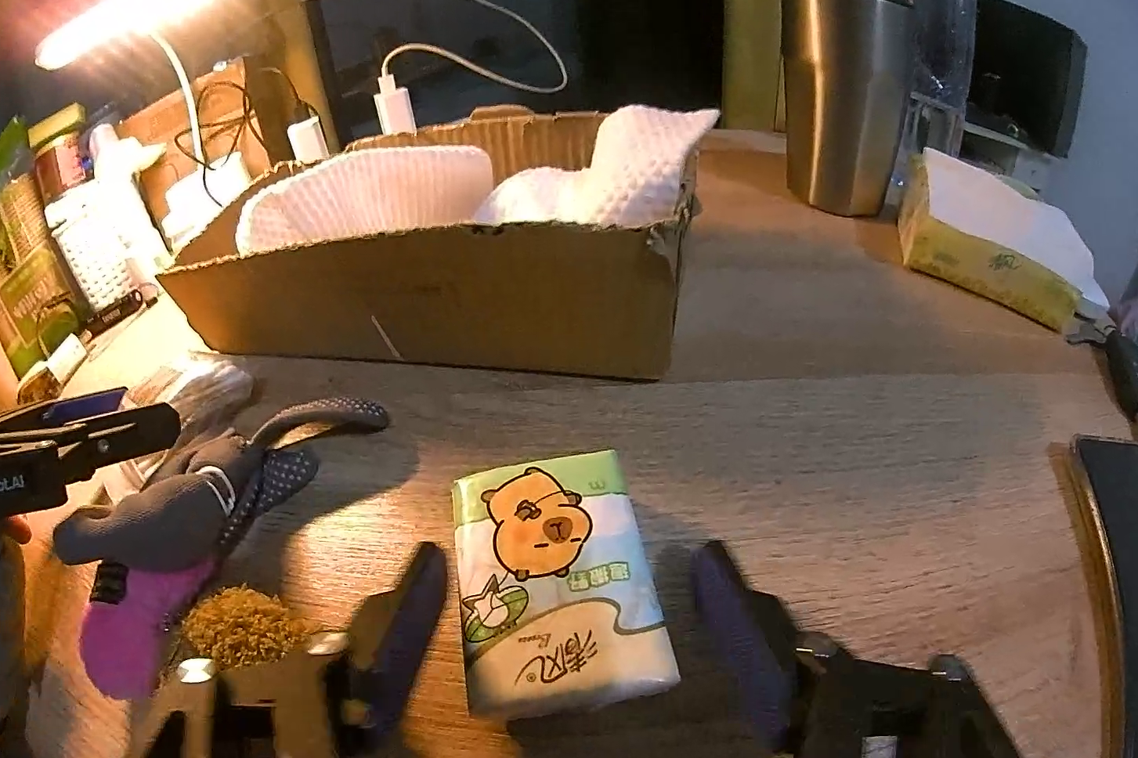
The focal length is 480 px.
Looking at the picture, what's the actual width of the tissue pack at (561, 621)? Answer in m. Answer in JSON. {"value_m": 0.043}
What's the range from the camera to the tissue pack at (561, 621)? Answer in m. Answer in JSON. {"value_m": 0.097}
